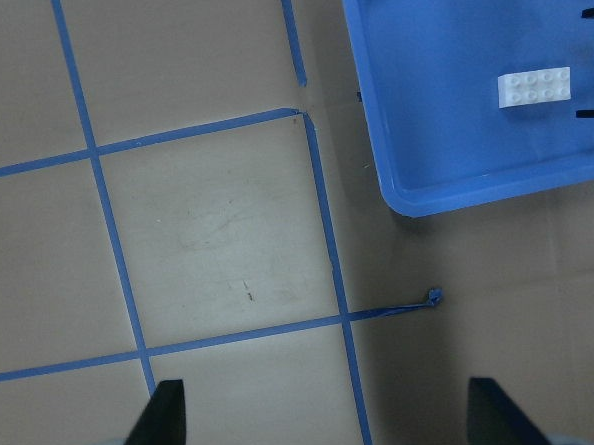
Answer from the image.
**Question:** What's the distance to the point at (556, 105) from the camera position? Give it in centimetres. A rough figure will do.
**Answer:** 49 cm

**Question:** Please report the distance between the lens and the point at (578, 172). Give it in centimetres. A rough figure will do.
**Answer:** 47 cm

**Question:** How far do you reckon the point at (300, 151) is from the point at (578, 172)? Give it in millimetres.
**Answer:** 284 mm

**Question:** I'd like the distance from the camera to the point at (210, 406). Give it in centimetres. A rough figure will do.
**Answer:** 56 cm

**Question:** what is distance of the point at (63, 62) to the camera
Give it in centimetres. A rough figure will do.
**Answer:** 50 cm

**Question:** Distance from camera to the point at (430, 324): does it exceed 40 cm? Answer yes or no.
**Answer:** yes

